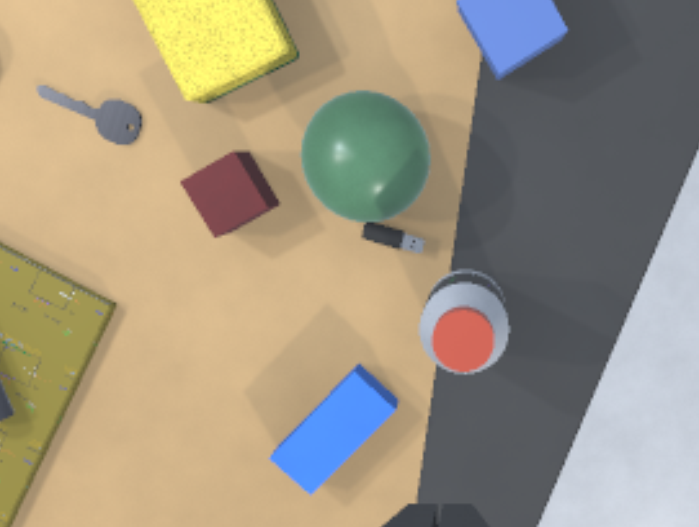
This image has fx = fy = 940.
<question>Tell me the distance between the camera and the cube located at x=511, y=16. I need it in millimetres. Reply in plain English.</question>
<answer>The depth is 483 millimeters.</answer>
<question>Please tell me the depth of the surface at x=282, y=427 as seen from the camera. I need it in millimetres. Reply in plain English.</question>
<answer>It's roughly 566 millimeters from the lens.</answer>
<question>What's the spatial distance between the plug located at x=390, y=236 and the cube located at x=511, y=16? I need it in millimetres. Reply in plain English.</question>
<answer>Just about 132 millimeters.</answer>
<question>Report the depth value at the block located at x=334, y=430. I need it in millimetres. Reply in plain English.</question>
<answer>Looks like 538 millimeters.</answer>
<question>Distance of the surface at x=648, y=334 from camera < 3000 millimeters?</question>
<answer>yes</answer>
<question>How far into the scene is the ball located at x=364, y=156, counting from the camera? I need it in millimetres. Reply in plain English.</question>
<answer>Maybe 474 millimeters.</answer>
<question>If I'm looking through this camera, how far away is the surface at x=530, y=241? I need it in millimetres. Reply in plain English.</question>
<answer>It's about 534 millimeters away.</answer>
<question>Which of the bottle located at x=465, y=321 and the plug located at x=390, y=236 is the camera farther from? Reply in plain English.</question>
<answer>The plug is deeper.</answer>
